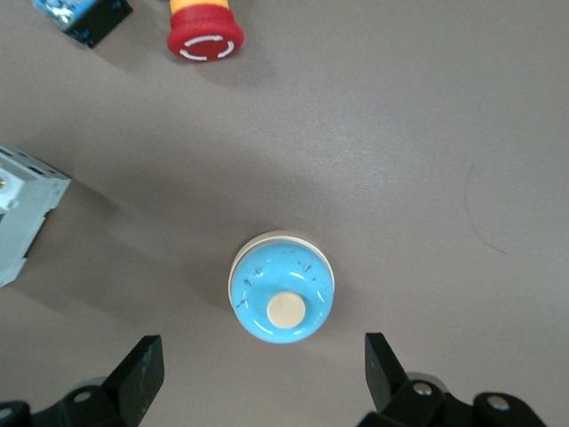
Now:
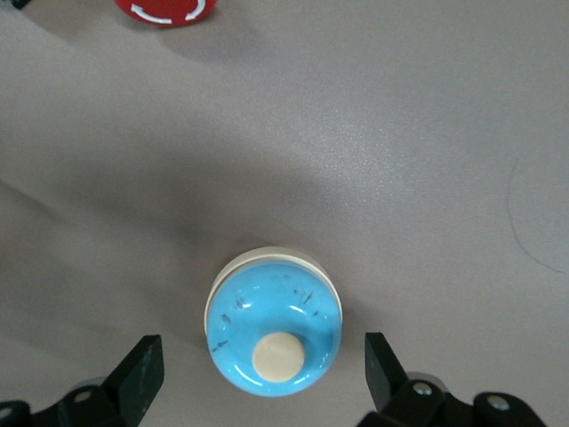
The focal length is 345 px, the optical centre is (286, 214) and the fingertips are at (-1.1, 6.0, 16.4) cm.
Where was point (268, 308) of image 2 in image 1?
[278, 274]
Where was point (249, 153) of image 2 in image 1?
[263, 158]
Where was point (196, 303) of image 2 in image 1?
[221, 274]
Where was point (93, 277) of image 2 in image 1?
[142, 253]
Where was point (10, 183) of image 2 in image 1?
[80, 180]
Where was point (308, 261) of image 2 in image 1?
[309, 241]
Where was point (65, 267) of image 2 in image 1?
[120, 245]
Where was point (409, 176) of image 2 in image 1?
[388, 177]
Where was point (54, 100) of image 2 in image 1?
[115, 116]
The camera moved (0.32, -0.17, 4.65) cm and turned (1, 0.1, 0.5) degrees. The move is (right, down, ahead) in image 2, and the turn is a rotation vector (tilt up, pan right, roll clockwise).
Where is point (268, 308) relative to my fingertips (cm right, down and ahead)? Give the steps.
In image 1: (278, 274)
Lens distortion: small
With the camera's turn undone = (278, 274) rotated by (-1, -0.1, -0.5) degrees = (278, 280)
Disparity in y = 280 - 308 = -28 px
Pixels from centre = 280 - 214 = 66 px
Depth = (focal length · move down - pixels from centre · move ahead) / disparity = (345 · (-0.17) - 66 · 4.65) / (-28) = (-58.65 - 306.9) / (-28) = -365.55 / (-28) = 13.1 cm
Right of the camera = (x - centre x) · depth / focal length = (268 - 286) · 13.1 / 345 = -0.7 cm
Down from the camera = (y - centre y) · depth / focal length = (308 - 214) · 13.1 / 345 = 3.6 cm
From the fingertips = (right, down, depth) - fingertips = (-0.7, 3.6, 13.1) - (-1.1, 6.0, 16.4) = (0.4, -2.4, -3.3) cm
Would closing now pinch that exact spot? no
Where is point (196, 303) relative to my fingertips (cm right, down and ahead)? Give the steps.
In image 1: (221, 274)
Lens distortion: small
With the camera's turn undone = (221, 274) rotated by (-1, -0.1, -0.5) degrees = (221, 281)
Disparity in x = 221 - 196 = 25 px
Pixels from centre = 221 - 286 = -65 px
Depth = (focal length · move right - pixels from centre · move ahead) / disparity = (345 · 0.32 - (-65) · 4.65) / 25 = (110.4 - (-302.25)) / 25 = 412.65 / 25 = 16.5 cm
Right of the camera = (x - centre x) · depth / focal length = (196 - 286) · 16.5 / 345 = -4.3 cm
Down from the camera = (y - centre y) · depth / focal length = (303 - 214) · 16.5 / 345 = 4.3 cm
From the fingertips = (right, down, depth) - fingertips = (-4.3, 4.3, 16.5) - (-1.1, 6.0, 16.4) = (-3.2, -1.7, 0.1) cm
Would closing now pinch that exact spot? maybe
